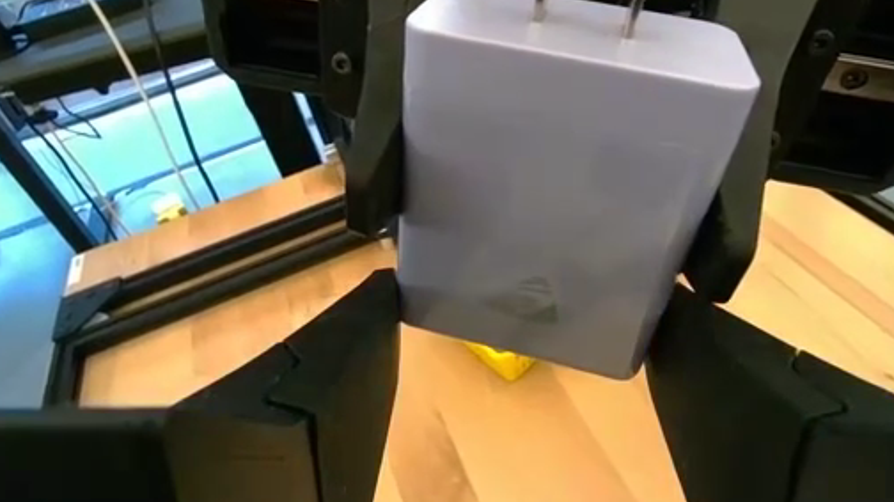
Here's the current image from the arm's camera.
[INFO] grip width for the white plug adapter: 4.5 cm
